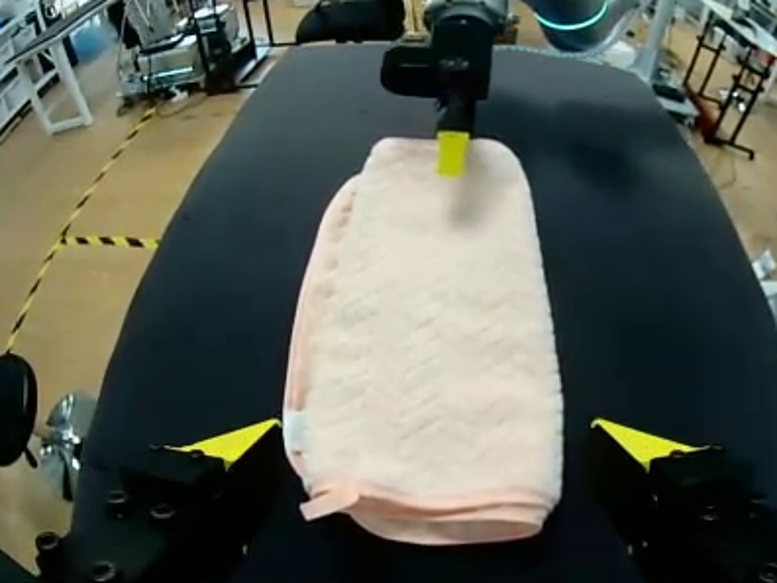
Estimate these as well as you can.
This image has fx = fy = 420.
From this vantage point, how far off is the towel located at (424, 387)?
Around 27.9 centimeters

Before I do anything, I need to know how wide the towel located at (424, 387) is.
Around 20.5 centimeters

